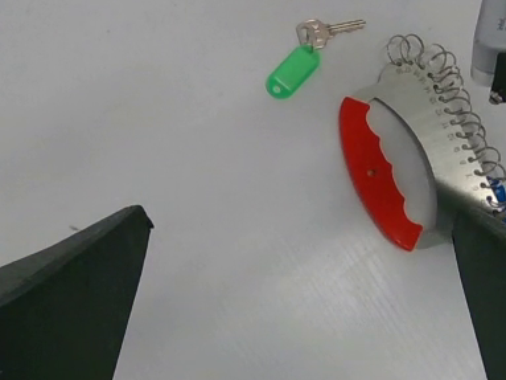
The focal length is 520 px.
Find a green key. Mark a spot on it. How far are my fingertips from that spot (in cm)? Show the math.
Where the fingertips would meet: pixel (298, 216), depth ≈ 14.9 cm
Green key: pixel (299, 65), depth ≈ 38.4 cm
Ahead = object depth - fingertip depth = 38.4 - 14.9 = 23.5 cm
Right of the fingertips ≈ -0.2 cm
Down from the fingertips ≈ -8.4 cm
Straight-line distance = √(ahead² + right² + down²) = √(23.5² + (-0.2)² + (-8.4)²) = 25.0 cm
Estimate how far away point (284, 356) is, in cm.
32.9
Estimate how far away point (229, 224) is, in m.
0.352
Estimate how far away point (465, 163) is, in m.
0.372
